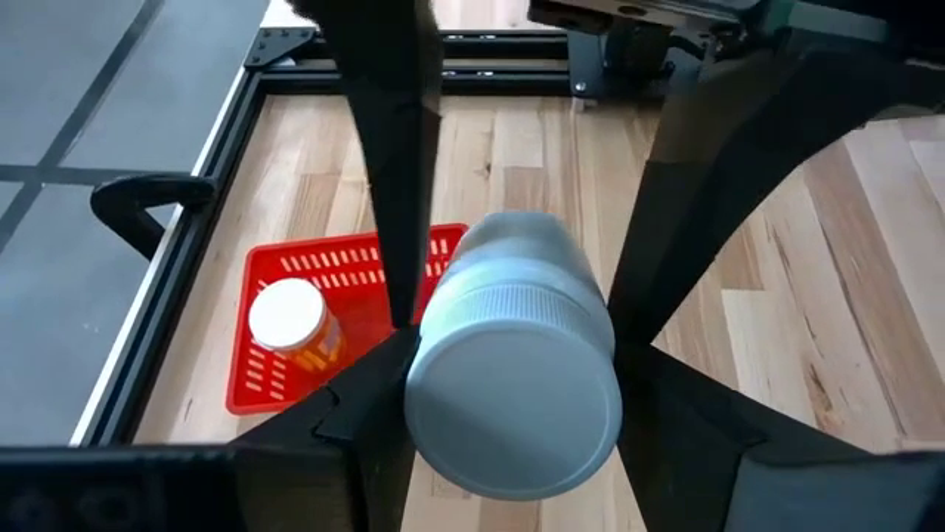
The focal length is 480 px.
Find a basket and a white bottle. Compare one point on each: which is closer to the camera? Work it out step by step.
Basket: at (359, 302), depth ~ 36.0 cm
White bottle: at (514, 362), depth ~ 7.3 cm
Compare the depths: 7.3 < 36.0
Closer: white bottle
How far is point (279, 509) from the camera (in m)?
0.045
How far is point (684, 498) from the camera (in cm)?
7.5
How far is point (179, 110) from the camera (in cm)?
173.7
